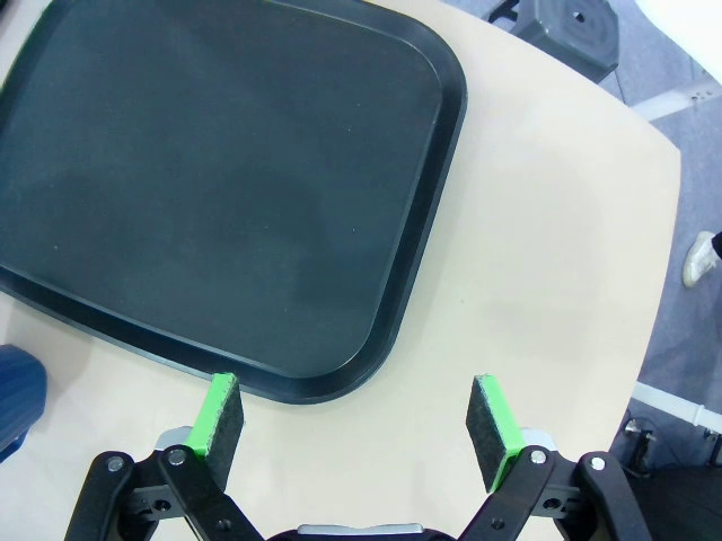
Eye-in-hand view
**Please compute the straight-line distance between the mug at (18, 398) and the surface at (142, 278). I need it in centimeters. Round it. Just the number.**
12

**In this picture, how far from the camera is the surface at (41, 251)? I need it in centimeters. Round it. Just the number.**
22

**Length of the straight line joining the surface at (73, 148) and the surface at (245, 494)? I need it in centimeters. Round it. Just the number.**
27

